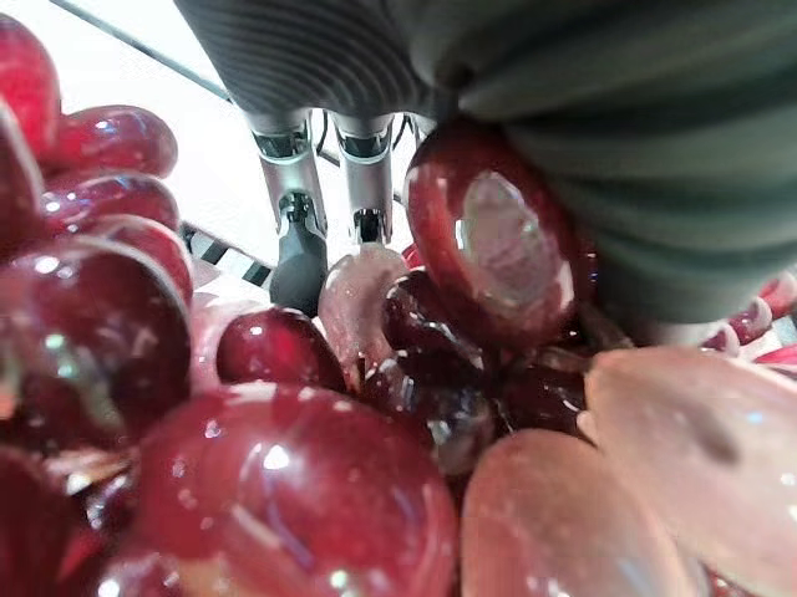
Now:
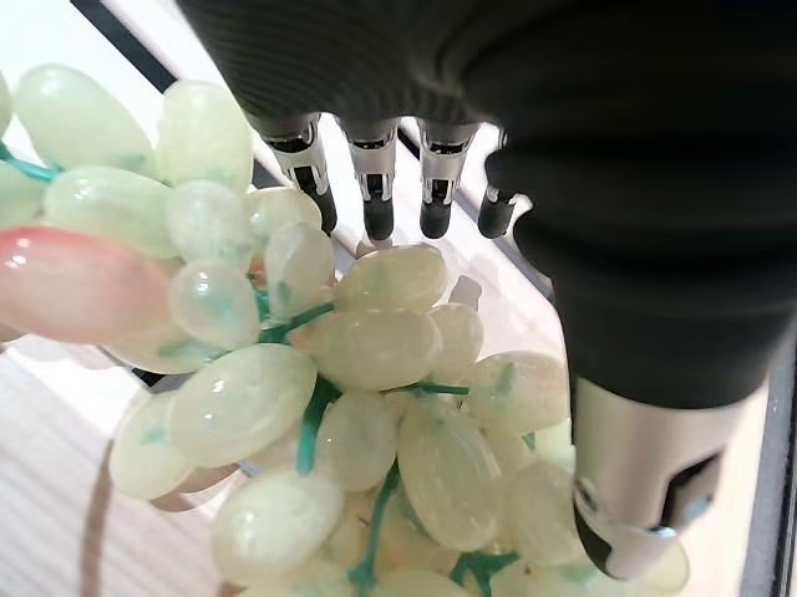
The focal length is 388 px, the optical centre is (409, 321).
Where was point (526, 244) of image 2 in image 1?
on the gripper
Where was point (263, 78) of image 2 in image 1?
on the gripper
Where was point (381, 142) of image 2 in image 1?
on the gripper
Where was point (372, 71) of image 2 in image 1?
on the gripper
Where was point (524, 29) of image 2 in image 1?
on the gripper
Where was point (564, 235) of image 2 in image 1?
on the gripper
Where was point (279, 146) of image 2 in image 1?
on the gripper
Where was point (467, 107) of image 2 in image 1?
on the gripper
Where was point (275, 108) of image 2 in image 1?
on the gripper
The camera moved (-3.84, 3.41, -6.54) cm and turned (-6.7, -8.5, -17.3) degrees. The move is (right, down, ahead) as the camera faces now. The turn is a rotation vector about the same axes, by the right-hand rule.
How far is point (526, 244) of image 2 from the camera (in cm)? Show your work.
In image 1: it moves with the camera, so can't triangulate
Estimated depth ≈ 6.2 cm
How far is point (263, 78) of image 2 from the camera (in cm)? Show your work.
In image 1: it moves with the camera, so can't triangulate
Estimated depth ≈ 7.2 cm
